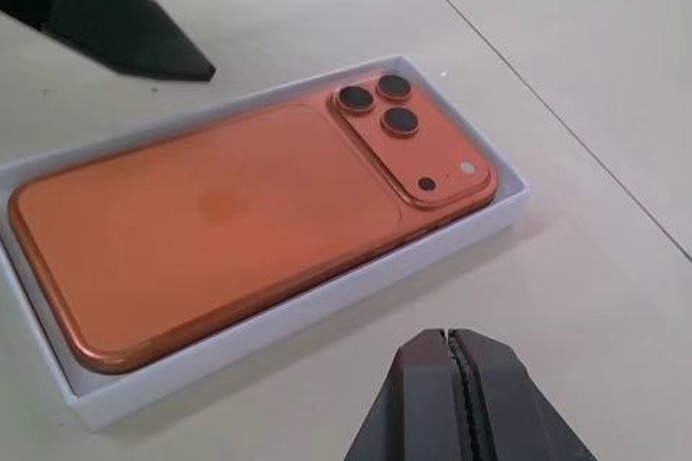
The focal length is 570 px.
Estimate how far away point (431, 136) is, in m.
0.234
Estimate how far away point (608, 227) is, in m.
0.255
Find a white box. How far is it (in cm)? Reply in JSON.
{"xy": [101, 398], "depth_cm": 16.3}
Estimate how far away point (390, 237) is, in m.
0.204
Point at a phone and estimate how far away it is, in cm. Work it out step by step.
Pixel: (332, 169)
Edge pixels: (45, 293), (441, 110)
Span in pixels = √((441 − 45)² + (293 − 110)²) = 436 px
Real span ≈ 16.5 cm
Depth = focal length × real span / span in pixels = 570 × 16.5 / 436 = 21.6 cm
